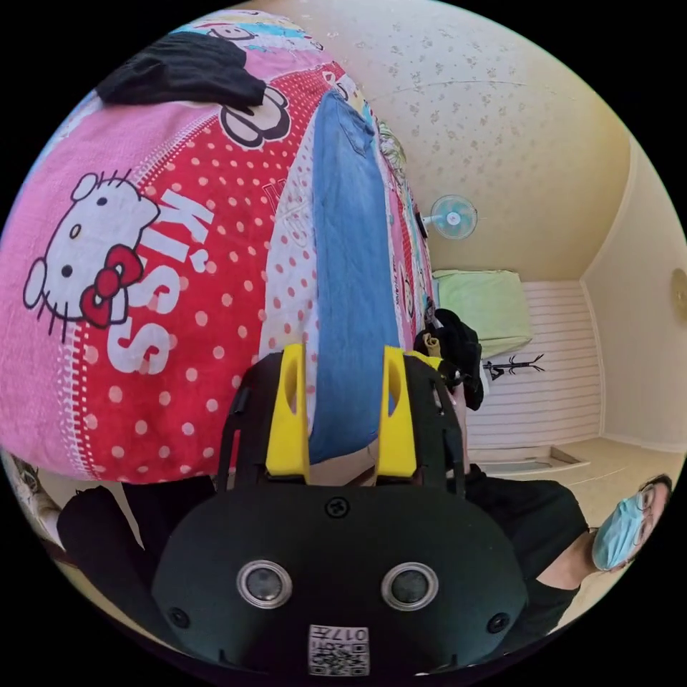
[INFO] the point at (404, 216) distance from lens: 95 cm.
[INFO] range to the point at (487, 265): 223 cm.
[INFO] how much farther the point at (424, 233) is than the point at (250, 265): 139 cm.
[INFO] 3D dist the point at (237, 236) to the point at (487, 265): 311 cm.
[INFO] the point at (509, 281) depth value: 217 cm.
